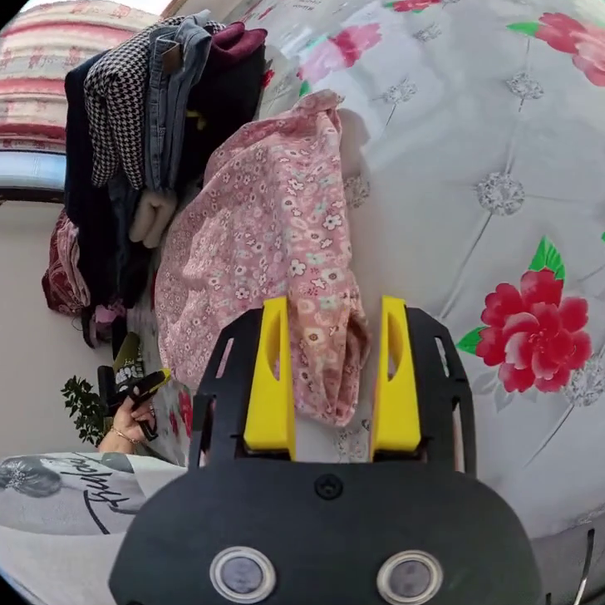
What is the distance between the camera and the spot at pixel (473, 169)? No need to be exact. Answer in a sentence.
Measured from the camera, the spot at pixel (473, 169) is 12 cm away.

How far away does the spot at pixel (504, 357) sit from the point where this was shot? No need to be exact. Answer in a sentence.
In this image, the depth of the spot at pixel (504, 357) is roughly 11 cm.

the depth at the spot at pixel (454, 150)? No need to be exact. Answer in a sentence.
Measured from the camera, the spot at pixel (454, 150) is 13 cm away.

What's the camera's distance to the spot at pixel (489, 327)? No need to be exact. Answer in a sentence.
From the look of it, the spot at pixel (489, 327) is 12 cm from the camera.

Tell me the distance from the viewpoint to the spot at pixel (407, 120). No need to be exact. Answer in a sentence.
The spot at pixel (407, 120) appears at a camera distance of 15 cm.

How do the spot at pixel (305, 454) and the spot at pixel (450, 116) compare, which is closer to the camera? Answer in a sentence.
Comparing the spot at pixel (305, 454) with the spot at pixel (450, 116), the nearer to the camera is the spot at pixel (450, 116).

